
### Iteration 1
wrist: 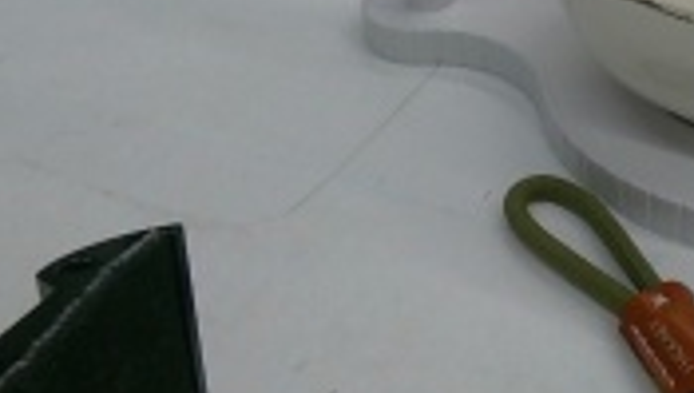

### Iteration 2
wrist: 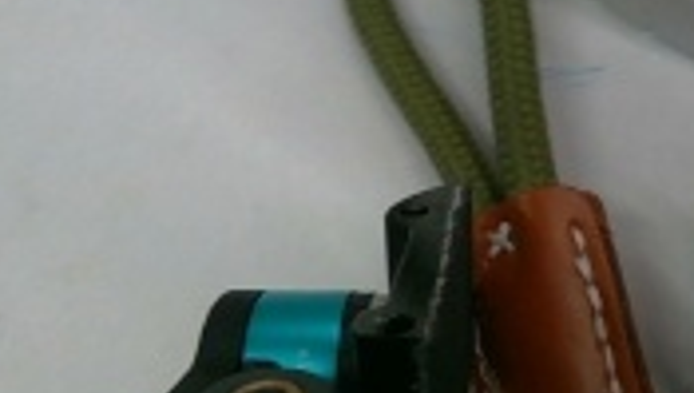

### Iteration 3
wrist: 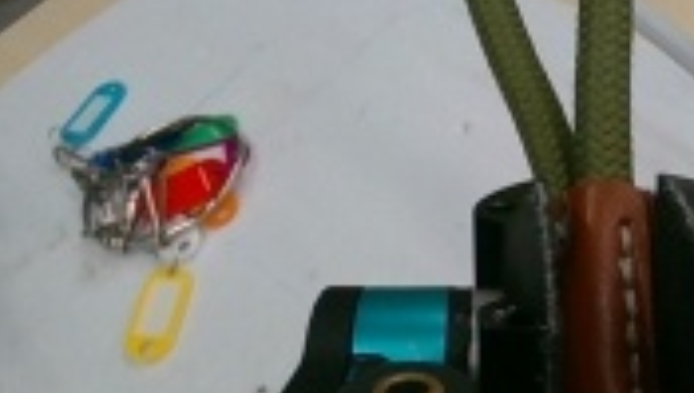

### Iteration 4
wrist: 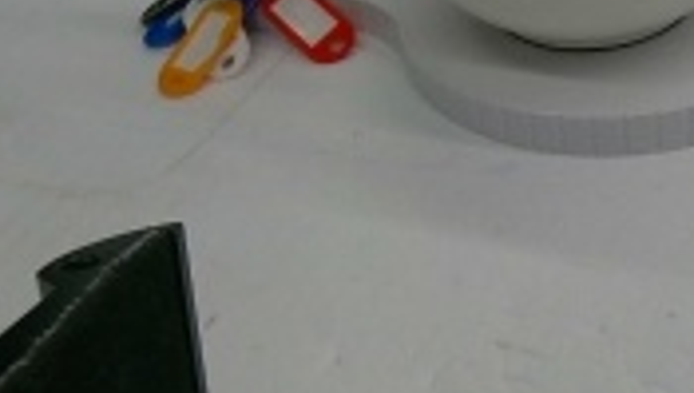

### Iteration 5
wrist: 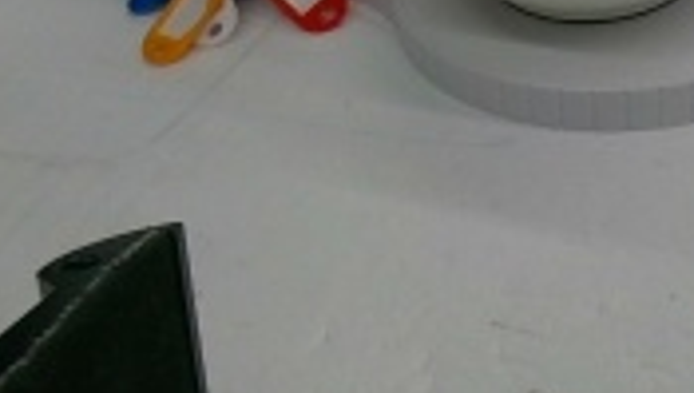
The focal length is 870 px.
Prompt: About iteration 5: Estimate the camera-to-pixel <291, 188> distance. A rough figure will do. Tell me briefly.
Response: 27 centimetres or so.

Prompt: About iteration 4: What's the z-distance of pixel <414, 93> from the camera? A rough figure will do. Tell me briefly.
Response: Close to 32 centimetres.

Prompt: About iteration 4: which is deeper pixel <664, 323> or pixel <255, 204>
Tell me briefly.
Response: Pixel <255, 204>, it's more distant.

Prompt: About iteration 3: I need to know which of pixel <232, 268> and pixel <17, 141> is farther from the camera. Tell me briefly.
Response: It's pixel <17, 141>.

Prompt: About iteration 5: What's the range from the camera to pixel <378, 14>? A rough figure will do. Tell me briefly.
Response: Its depth is about 34 centimetres.

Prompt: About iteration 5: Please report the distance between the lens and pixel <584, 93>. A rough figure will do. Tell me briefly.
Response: Somewhere near 25 centimetres.

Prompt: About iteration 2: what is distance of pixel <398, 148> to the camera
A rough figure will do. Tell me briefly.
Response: Approximately 13 centimetres.

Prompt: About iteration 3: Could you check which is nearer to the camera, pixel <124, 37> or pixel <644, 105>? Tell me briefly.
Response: The closer one is pixel <644, 105>.

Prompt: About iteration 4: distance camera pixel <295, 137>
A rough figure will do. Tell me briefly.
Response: 31 centimetres.

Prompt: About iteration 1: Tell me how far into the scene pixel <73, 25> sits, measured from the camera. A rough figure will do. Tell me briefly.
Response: 43 centimetres from the camera.

